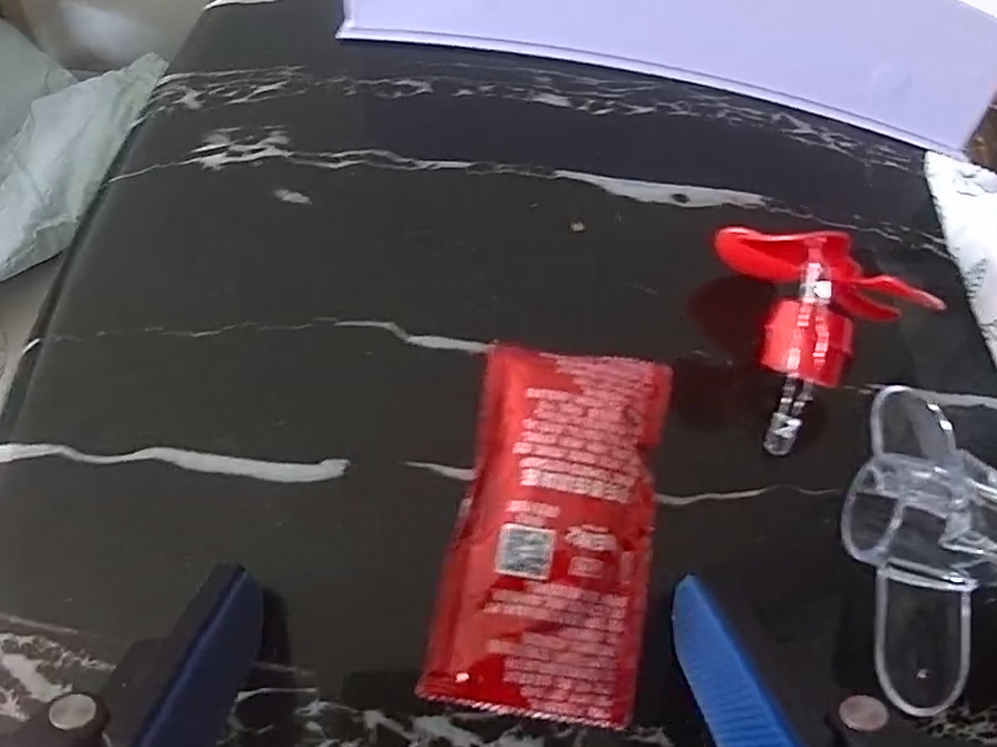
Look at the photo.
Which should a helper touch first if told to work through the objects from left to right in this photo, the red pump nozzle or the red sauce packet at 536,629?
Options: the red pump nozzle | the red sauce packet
the red sauce packet
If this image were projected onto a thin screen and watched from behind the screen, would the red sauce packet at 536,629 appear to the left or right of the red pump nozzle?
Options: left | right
right
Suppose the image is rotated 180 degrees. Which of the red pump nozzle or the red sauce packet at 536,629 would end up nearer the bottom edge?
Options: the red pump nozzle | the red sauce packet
the red pump nozzle
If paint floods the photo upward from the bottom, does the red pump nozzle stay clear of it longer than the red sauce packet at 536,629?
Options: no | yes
yes
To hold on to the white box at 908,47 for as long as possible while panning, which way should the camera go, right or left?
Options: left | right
right
